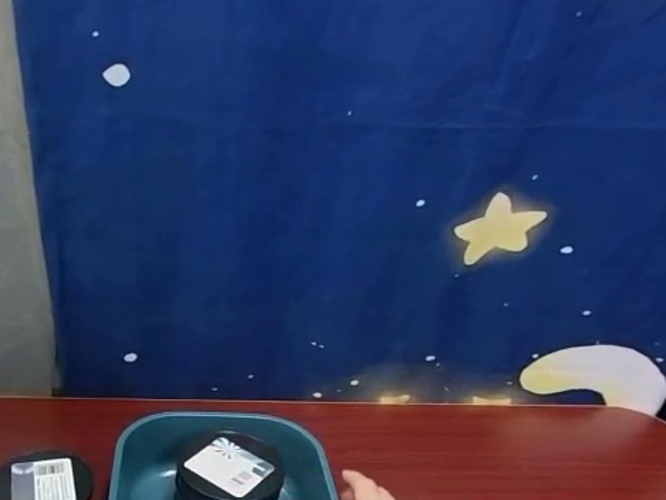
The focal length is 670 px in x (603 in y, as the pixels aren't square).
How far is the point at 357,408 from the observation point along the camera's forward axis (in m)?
0.683

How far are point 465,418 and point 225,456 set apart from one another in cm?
30.5

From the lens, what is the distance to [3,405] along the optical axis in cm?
57.5

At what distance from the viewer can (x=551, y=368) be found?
0.716 metres

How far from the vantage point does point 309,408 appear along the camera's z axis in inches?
26.26

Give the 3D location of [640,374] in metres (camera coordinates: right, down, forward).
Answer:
(0.295, 0.139, 0.729)

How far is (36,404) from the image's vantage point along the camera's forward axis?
582 mm

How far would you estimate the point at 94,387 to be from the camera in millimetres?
606

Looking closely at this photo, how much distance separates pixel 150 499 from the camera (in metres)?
0.500

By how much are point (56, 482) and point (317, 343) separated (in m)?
0.275

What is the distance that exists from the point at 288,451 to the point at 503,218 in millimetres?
282

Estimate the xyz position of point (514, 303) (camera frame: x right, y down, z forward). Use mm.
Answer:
(162, 58, 668)

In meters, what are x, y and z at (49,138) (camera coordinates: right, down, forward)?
(-0.204, -0.092, 0.475)

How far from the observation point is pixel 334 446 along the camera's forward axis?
24.53 inches

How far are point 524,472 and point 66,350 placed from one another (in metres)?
0.436

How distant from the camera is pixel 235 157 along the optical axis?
52.1 cm

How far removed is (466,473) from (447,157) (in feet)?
1.006
